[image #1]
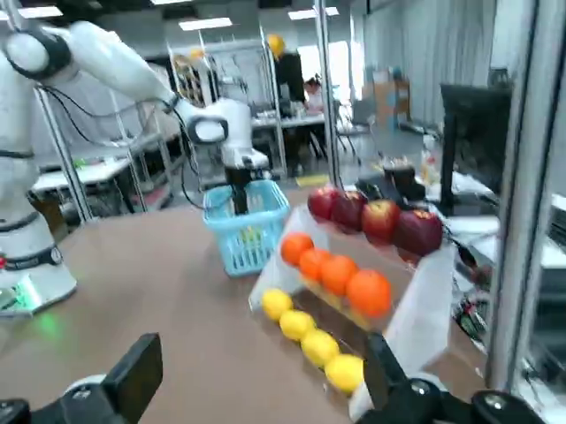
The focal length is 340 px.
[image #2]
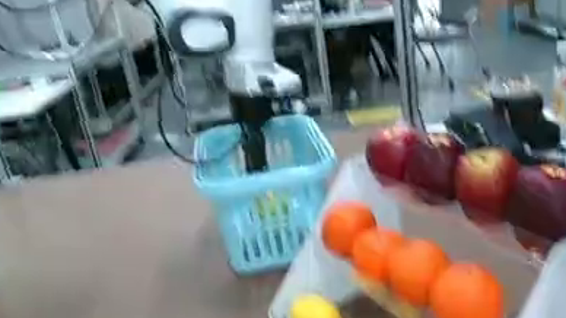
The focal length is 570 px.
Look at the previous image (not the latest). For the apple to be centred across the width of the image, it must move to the left.
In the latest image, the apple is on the right.
